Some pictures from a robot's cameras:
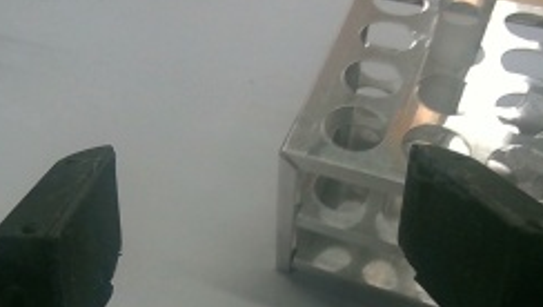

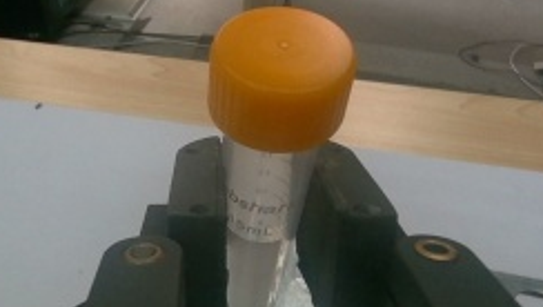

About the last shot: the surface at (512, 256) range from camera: 10.4 inches.
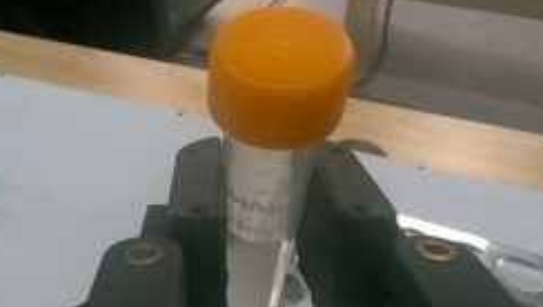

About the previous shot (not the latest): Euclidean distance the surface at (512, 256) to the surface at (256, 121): 9.7 inches.
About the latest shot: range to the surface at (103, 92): 18.7 inches.
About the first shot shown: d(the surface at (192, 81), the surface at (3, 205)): 4.7 inches.
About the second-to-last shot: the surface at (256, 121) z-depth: 2.5 inches.
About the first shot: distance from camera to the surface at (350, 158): 5.5 inches.
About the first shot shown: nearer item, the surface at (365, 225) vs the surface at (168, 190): The surface at (365, 225).
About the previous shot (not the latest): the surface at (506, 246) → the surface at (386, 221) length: 8.8 inches.
